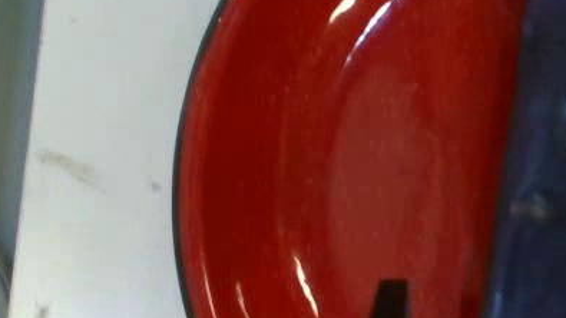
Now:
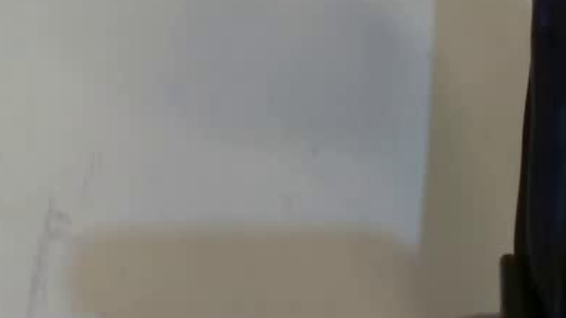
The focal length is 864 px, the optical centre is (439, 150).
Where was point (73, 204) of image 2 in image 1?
out of view
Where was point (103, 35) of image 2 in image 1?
out of view
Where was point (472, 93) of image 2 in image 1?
out of view
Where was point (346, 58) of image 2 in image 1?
out of view
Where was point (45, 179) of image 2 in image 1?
out of view
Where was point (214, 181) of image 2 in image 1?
out of view
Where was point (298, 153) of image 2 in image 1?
out of view
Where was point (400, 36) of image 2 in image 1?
out of view
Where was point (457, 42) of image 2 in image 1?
out of view
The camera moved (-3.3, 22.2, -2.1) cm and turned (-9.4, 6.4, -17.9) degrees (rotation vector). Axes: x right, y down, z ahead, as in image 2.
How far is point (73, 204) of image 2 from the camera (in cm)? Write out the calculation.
Same point in image 1: out of view, so can't triangulate
Depth ≈ 26.3 cm
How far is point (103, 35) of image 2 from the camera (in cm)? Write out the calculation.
Same point in image 1: out of view, so can't triangulate
Depth ≈ 26.8 cm
